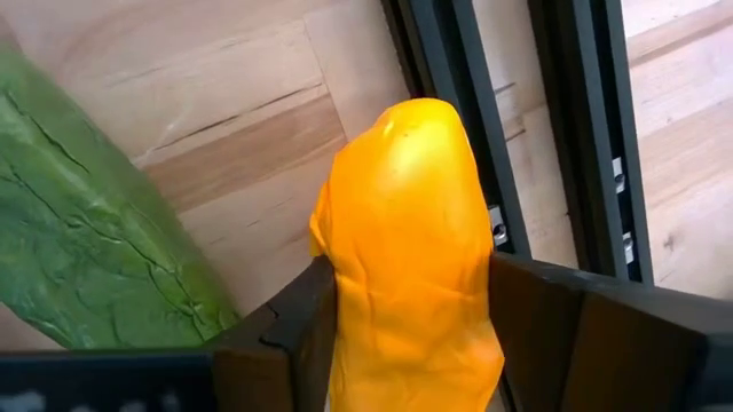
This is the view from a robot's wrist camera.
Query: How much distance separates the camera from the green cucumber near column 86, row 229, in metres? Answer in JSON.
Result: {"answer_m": 0.083}
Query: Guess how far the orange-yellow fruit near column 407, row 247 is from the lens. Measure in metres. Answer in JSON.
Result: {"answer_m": 0.093}
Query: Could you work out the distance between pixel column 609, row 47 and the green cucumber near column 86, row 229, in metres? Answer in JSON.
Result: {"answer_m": 0.173}
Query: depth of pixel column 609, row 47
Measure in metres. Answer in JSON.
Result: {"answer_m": 0.135}
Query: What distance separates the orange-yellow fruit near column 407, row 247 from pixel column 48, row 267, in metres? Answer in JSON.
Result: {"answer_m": 0.083}
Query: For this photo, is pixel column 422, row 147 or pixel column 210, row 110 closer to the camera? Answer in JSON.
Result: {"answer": "pixel column 422, row 147"}
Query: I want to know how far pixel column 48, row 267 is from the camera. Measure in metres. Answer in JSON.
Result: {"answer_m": 0.083}
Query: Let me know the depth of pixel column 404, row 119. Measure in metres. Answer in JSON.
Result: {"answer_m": 0.097}
